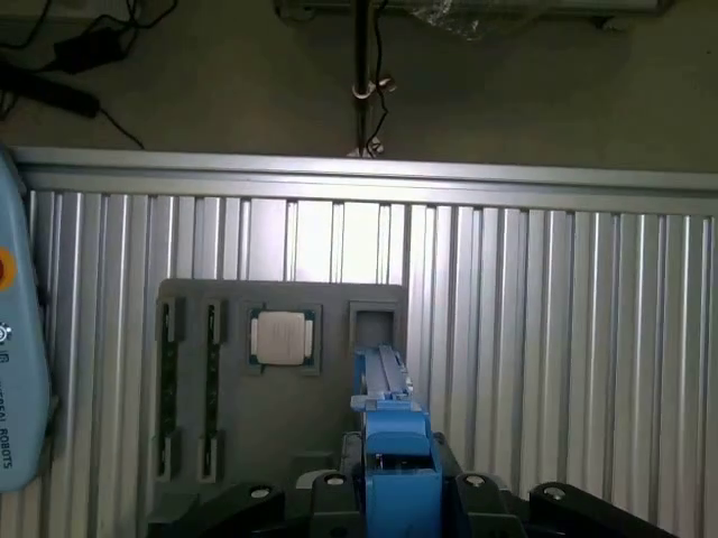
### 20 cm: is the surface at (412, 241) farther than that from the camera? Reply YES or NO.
YES

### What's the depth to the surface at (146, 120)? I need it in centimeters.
roughly 119.8 cm

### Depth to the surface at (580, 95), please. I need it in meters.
roughly 1.220 m

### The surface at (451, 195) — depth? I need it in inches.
roughly 14.8 in

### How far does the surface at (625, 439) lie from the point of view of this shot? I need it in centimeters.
roughly 37.2 cm

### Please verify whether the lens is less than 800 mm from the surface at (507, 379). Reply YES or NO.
YES

